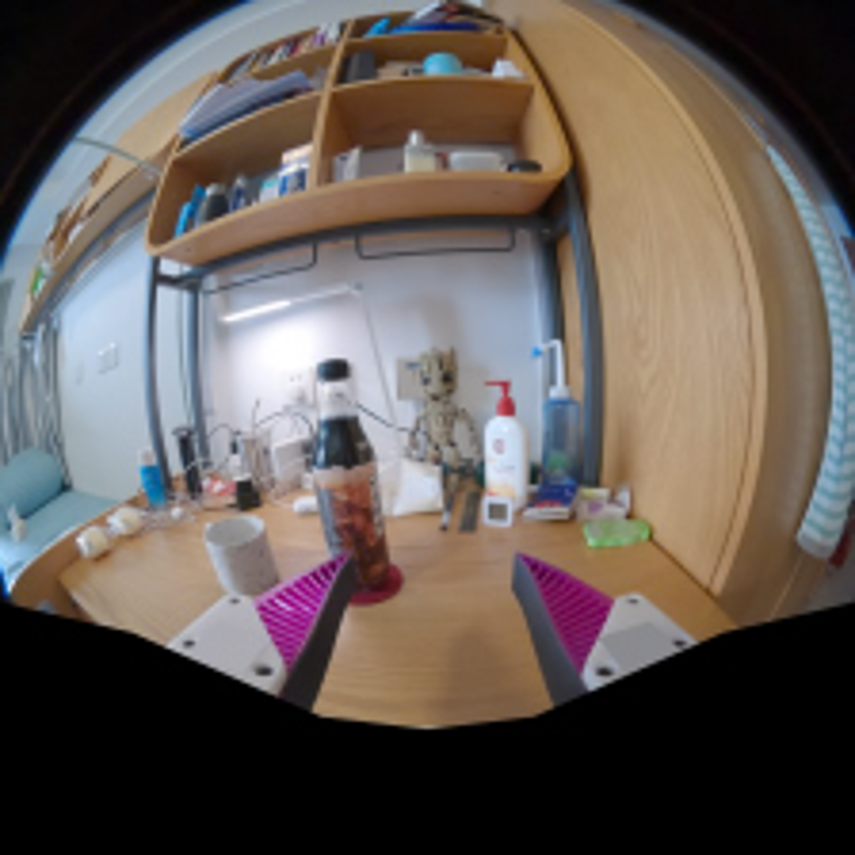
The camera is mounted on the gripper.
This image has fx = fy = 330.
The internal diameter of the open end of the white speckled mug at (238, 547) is 3.1 inches.
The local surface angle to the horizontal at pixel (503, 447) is 86°.
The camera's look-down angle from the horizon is 12°.
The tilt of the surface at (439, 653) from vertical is 90°.
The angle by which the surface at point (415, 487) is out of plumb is 23°.
